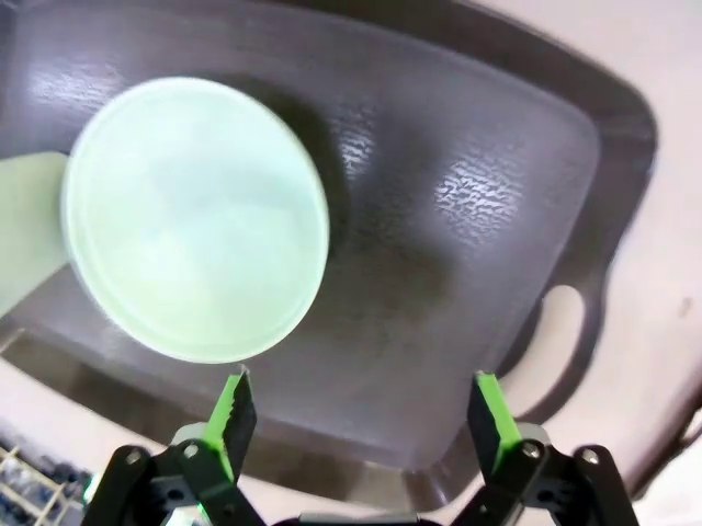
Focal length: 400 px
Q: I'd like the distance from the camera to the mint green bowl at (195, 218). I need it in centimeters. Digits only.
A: 18.2
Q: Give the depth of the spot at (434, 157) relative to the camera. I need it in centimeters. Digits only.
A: 17.0
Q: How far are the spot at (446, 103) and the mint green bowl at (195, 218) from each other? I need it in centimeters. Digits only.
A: 12.8
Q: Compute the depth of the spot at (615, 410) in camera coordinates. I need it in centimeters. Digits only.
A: 23.0
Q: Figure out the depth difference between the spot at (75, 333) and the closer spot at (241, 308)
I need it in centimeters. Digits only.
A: 4.5
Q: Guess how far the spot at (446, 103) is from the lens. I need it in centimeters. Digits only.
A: 16.0
